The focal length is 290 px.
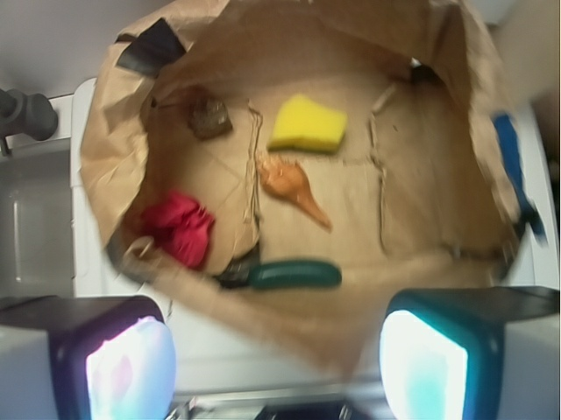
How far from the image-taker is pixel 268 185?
0.740 feet

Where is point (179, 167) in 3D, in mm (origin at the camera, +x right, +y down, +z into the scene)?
(-78, -42, 256)

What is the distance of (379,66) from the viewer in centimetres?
25.2

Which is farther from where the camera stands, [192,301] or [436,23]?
[436,23]

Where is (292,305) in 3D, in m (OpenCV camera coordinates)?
(0.020, 0.070, 0.222)

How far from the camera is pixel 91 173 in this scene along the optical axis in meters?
0.158

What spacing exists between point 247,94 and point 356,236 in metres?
0.159

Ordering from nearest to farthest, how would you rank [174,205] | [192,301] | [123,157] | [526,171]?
[192,301], [123,157], [174,205], [526,171]

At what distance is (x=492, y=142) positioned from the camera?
5.68 inches

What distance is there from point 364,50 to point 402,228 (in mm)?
157

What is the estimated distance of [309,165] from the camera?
0.250m

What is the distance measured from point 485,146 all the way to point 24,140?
0.404m

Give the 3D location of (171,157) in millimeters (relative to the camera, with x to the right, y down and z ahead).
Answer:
(-86, -52, 258)

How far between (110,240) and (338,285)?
16.8 cm

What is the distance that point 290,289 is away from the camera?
22.7 centimetres

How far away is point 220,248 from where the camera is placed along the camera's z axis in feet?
0.796

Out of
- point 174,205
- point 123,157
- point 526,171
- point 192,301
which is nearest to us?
point 192,301

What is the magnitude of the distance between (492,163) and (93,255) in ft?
0.992

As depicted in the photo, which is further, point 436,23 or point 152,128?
point 152,128

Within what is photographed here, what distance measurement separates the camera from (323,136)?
225 millimetres

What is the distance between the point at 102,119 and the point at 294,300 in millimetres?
178

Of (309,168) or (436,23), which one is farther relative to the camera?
(309,168)

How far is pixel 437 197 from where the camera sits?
0.243m
